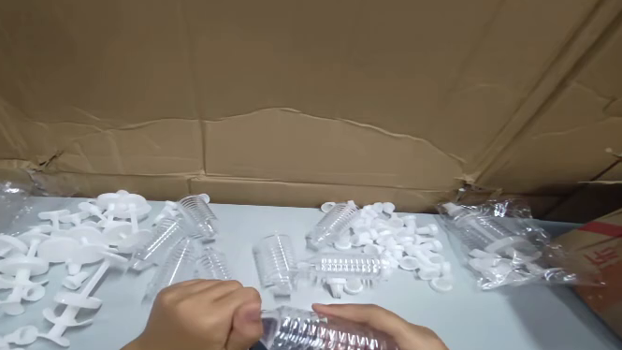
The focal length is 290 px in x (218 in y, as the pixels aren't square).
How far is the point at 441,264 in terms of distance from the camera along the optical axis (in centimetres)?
38.7

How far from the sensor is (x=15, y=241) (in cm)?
29.2

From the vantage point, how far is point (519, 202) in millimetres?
525

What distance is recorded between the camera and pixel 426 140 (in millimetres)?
465

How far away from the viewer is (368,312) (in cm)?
19.3

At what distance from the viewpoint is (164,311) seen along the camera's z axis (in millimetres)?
167

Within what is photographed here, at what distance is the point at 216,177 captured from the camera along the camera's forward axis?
455 millimetres

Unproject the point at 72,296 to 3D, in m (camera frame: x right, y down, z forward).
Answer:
(-0.247, 0.163, 0.238)

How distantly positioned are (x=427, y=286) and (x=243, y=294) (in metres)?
0.269

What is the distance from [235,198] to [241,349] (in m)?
0.340

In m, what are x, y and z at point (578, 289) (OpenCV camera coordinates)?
(0.308, 0.182, 0.393)

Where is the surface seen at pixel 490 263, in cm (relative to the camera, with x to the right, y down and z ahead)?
(21.6, 14.8, 39.7)

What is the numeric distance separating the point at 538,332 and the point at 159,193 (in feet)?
1.775

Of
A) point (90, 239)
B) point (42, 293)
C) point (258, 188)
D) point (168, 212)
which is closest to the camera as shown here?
point (42, 293)

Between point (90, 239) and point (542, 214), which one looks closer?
point (90, 239)

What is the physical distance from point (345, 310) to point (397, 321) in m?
0.032

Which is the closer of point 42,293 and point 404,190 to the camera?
point 42,293

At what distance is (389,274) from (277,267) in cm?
13.7

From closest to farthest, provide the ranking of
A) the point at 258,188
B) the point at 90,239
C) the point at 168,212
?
1. the point at 90,239
2. the point at 168,212
3. the point at 258,188

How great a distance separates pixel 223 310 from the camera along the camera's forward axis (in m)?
0.164

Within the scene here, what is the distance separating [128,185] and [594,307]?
0.650m

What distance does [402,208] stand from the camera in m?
0.518
